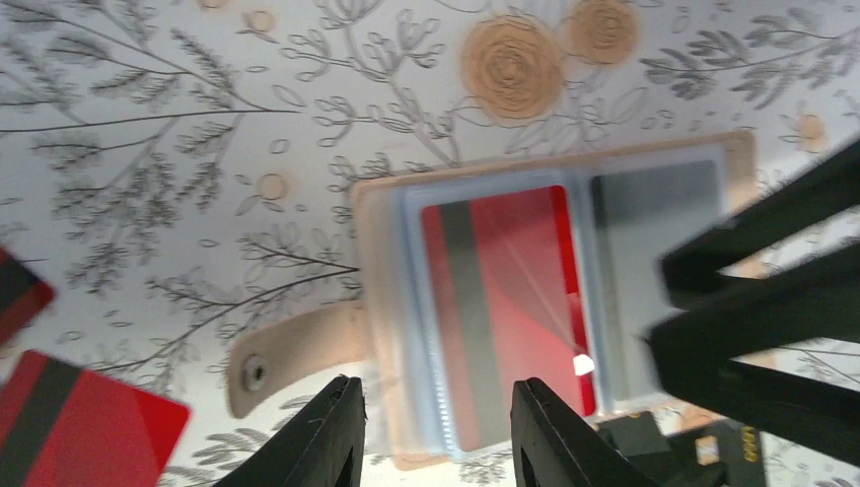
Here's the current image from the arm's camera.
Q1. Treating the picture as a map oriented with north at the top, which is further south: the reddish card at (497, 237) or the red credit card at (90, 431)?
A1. The red credit card.

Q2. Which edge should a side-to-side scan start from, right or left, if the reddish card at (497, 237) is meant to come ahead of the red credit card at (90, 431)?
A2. Right.

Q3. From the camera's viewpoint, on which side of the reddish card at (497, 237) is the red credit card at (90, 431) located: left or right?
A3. Left.

